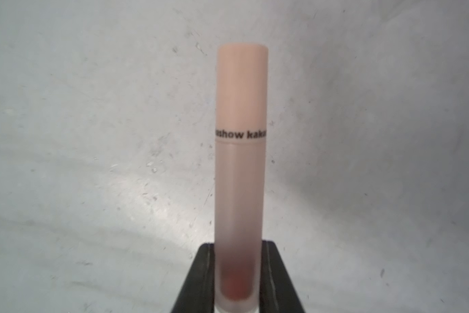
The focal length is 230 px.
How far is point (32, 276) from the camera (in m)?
0.180
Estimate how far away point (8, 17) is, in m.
0.180
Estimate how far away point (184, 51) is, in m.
0.158
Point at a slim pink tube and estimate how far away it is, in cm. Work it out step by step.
Pixel: (242, 62)
Edge pixels: (215, 180), (264, 181)
Apparent size = sqrt((264 - 215)^2 + (181 - 180)^2) = 49 px
Actual size ≈ 1.7 cm
Depth = focal length * actual size / apparent size = 230 * 1.7 / 49 = 8.0 cm
